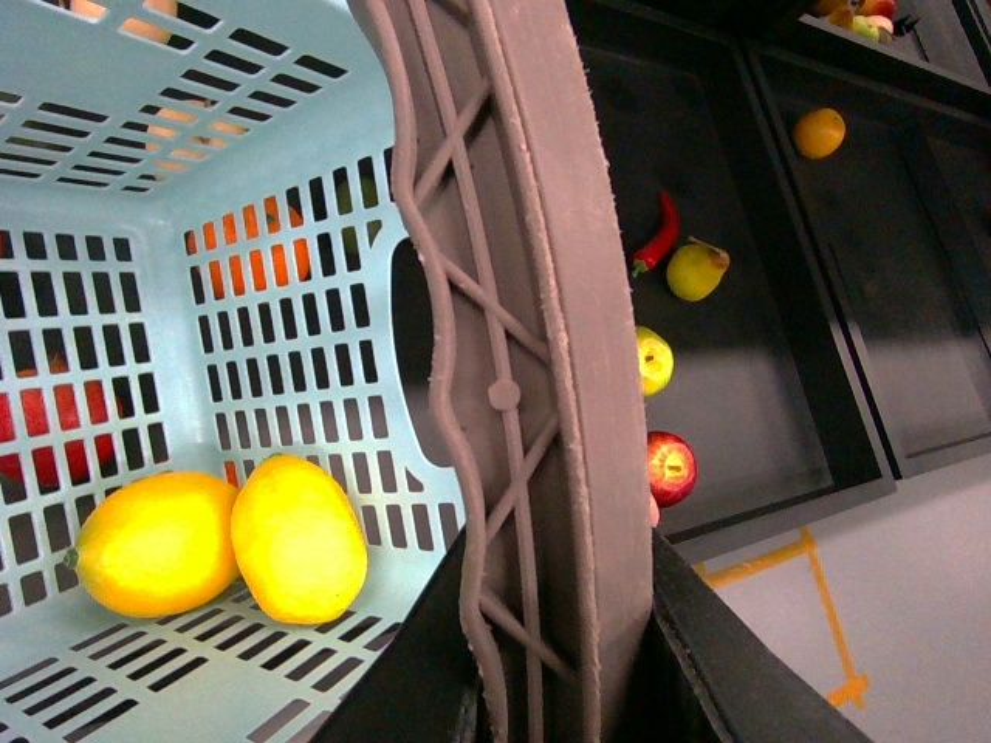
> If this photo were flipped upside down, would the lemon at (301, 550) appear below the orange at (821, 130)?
No.
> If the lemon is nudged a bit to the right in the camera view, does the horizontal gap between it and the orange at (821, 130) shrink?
Yes.
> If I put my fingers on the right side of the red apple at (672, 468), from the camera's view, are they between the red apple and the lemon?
No.
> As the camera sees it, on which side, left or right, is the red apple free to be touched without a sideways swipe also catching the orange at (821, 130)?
Left.
